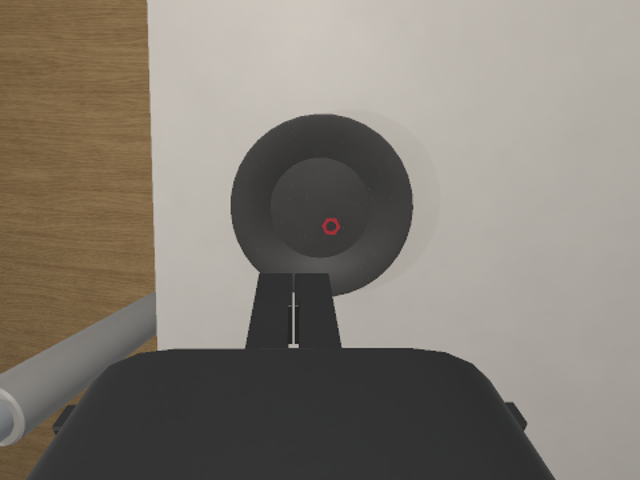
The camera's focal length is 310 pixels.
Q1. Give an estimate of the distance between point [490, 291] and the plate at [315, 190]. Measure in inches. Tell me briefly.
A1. Somewhere around 8 inches.

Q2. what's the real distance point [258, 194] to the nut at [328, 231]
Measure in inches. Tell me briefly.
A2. Around 3 inches.

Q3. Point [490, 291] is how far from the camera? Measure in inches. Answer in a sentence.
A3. The camera is 13 inches from point [490, 291].

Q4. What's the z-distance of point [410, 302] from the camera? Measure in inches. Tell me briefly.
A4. Looks like 13 inches.

